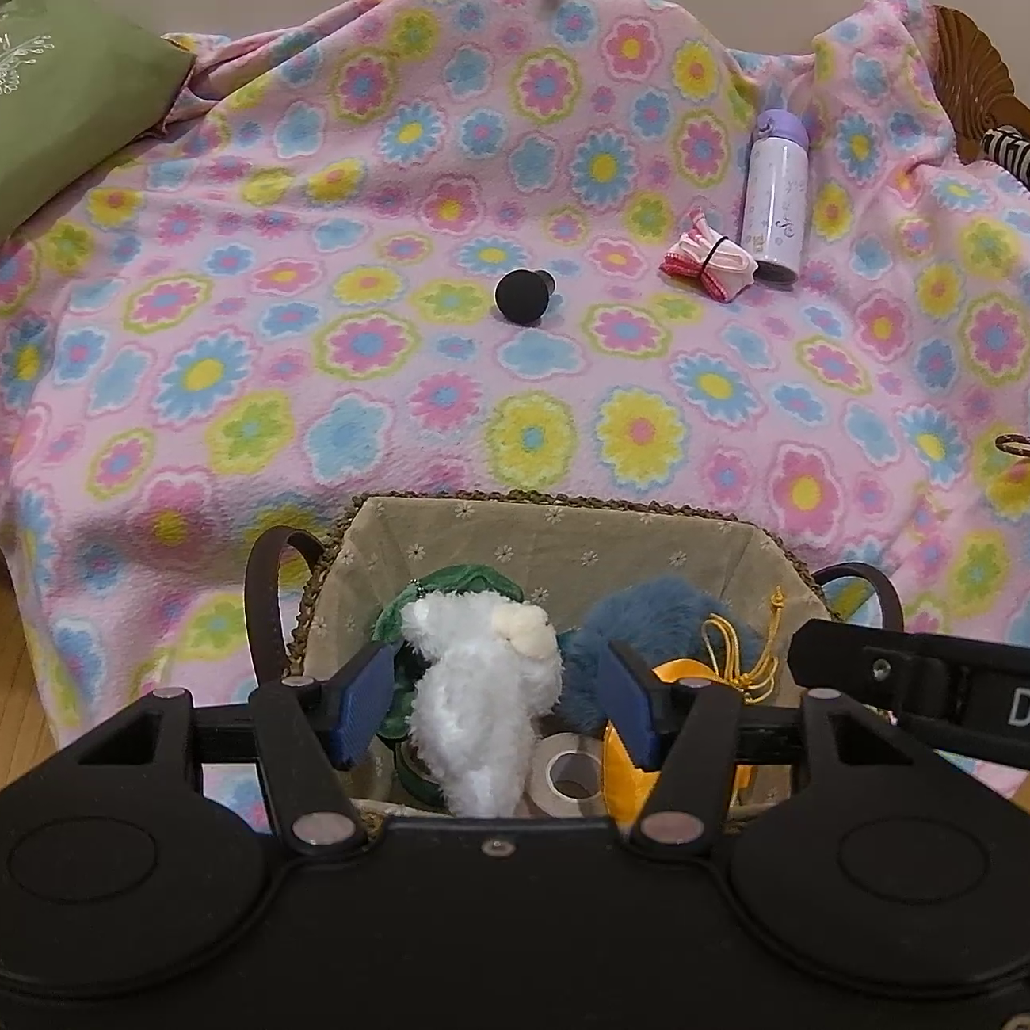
(1) Nudge the white plush toy a little rightward in the picture: are the lilac bottle at (777, 195) and the white plush toy then further apart or closer together?
Solution: closer together
(2) On the horizontal interval spanning the centers of the white plush toy and the lilac bottle at (777, 195), which end, right or left, is the lilac bottle at (777, 195) at?
Solution: right
(3) If the camera may only move in a straight line, which of the black knob or the tape roll is the longer trip to bump?
Solution: the black knob
